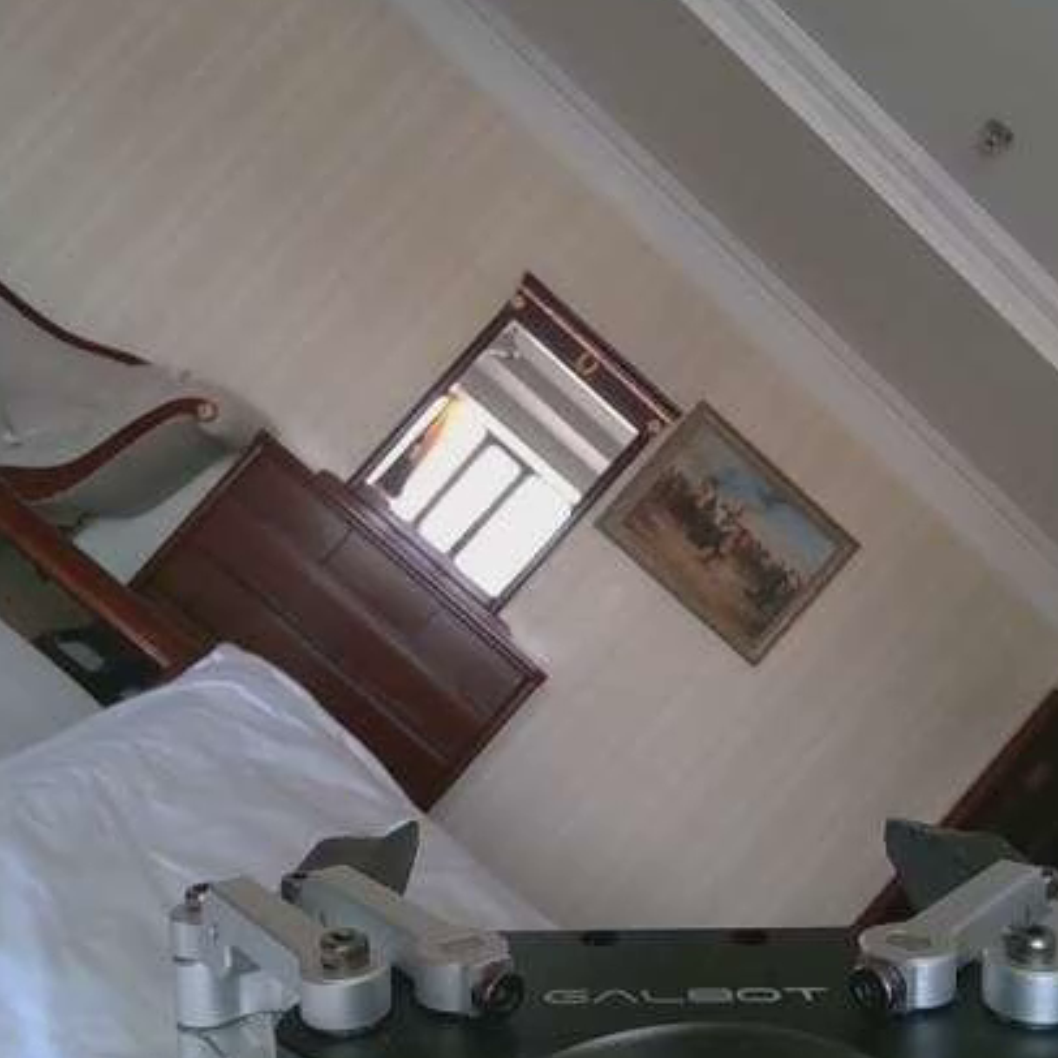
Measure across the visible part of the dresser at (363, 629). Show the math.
True span ≈ 114.0 cm
Opposite edges: (201, 504), (496, 731)
Span in the image = √((496 − 201)² + (731 − 504)²) = 372 px
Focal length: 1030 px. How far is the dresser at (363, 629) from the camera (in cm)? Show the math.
Distance = focal length × true span ÷ span in the image = 1030 × 114.0 ÷ 372 = 315.6 cm
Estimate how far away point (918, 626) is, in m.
3.881
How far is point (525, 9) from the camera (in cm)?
331.8
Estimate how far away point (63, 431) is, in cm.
285.3
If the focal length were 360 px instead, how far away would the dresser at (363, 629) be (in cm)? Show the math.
Distance = focal length × true span ÷ span in the image = 360 × 114.0 ÷ 372 = 110.3 cm
